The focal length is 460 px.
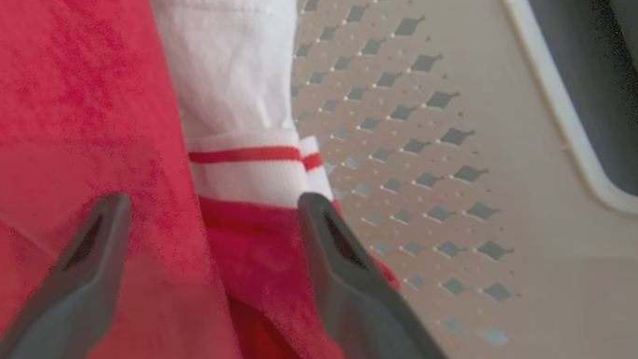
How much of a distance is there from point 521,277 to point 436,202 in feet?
0.097

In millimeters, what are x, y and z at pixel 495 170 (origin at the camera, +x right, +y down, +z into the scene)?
(46, -2, 133)

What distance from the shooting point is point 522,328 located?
13.3cm

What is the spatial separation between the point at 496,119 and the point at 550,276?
43 millimetres

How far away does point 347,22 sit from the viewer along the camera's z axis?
141 millimetres

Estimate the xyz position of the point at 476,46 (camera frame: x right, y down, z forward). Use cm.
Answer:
(3.9, -3.4, 12.4)

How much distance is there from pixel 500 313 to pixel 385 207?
0.045 meters

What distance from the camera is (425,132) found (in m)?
0.141

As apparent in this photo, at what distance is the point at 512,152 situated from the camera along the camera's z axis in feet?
0.425

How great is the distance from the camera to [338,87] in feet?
0.505

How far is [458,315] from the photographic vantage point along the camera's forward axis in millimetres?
145

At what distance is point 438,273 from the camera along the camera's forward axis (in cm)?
15.0

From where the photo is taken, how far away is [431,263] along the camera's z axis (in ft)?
0.496
